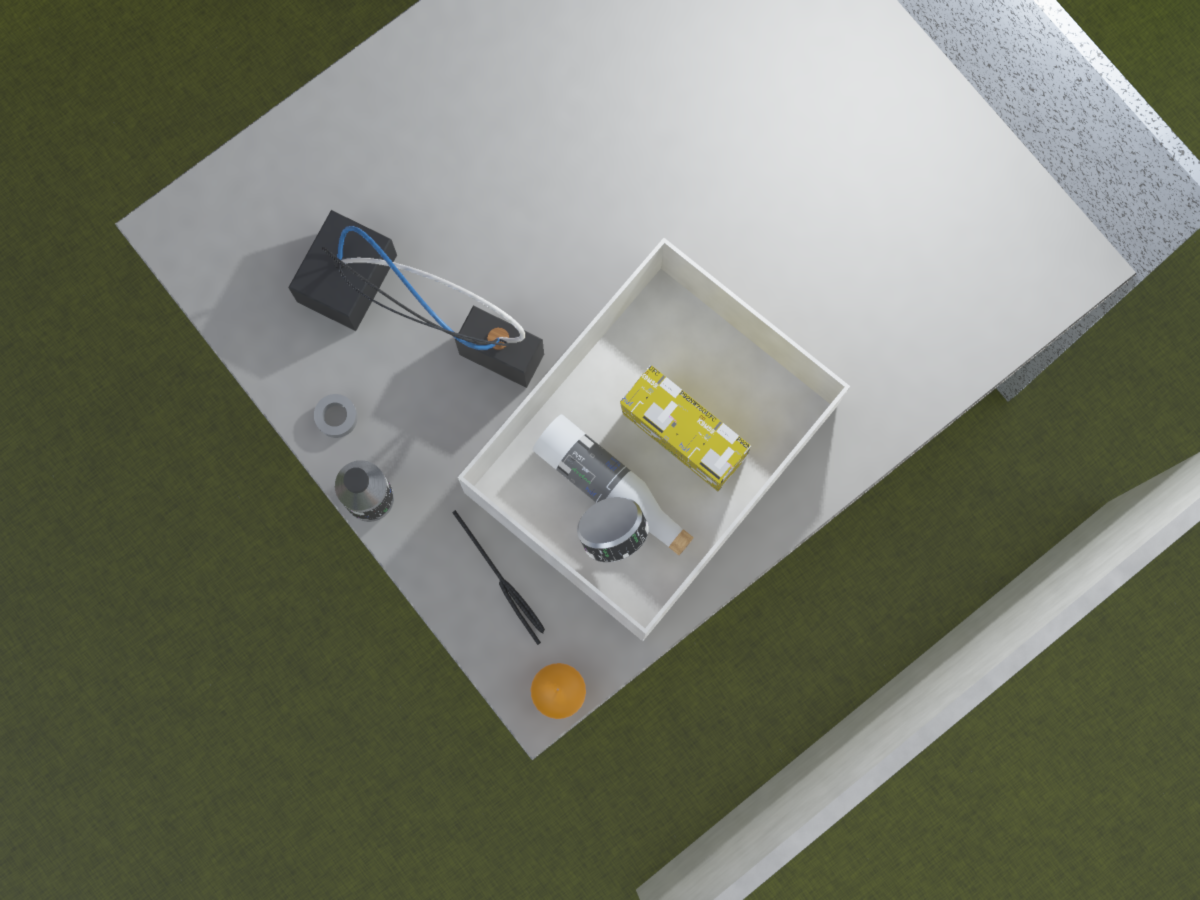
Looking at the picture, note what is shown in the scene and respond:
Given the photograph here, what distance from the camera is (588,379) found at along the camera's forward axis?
7.761 feet

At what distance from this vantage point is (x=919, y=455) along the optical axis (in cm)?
315.0

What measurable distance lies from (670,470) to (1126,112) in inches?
28.04

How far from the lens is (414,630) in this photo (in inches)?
121.65

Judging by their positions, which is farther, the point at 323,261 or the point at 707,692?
the point at 707,692

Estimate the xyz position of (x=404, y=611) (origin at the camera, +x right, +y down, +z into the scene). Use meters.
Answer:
(-0.335, 0.277, 3.096)

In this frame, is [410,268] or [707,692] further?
[707,692]

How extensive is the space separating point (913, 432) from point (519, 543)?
53.4cm

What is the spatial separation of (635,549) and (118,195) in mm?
1472

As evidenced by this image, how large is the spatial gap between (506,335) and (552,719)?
0.490 metres

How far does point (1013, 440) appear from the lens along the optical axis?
10.352 ft

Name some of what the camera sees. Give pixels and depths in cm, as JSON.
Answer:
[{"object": "bottle", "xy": [604, 477], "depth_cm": 228.1}]

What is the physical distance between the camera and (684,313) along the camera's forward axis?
238.2 cm

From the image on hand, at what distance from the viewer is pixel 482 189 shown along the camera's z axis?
7.924 ft

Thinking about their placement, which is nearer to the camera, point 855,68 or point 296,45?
point 855,68

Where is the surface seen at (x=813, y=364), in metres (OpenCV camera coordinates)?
(0.268, -0.107, 2.262)

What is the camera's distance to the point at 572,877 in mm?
3017

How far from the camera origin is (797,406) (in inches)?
92.93
